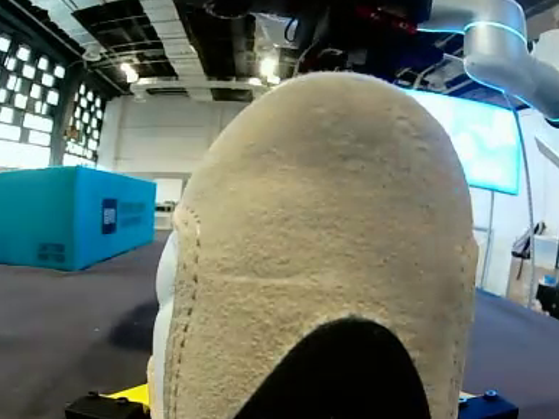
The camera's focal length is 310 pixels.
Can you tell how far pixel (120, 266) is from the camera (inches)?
15.5 inches

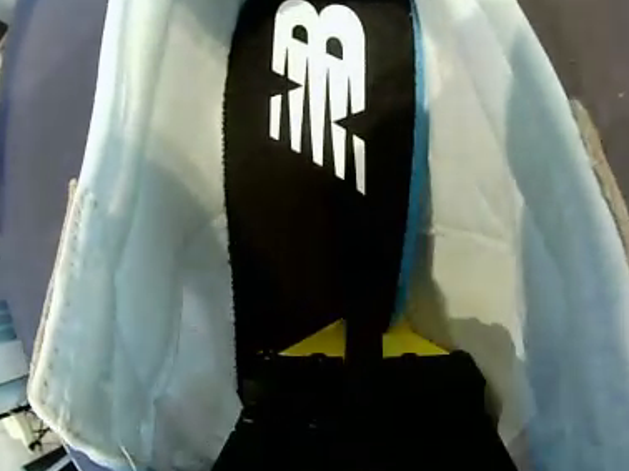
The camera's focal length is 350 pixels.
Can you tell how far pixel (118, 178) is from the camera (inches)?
2.6 inches

